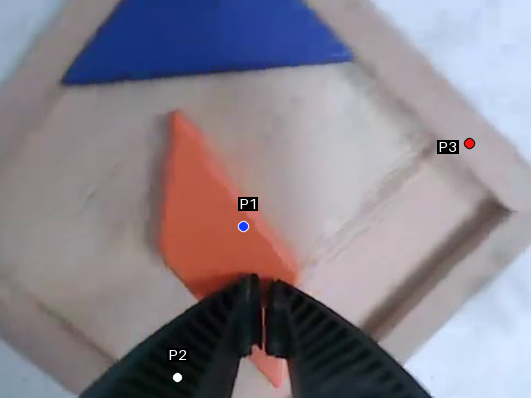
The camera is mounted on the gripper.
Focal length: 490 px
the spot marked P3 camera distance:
4.8 in
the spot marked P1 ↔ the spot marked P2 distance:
1.8 in
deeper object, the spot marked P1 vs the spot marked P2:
The spot marked P1
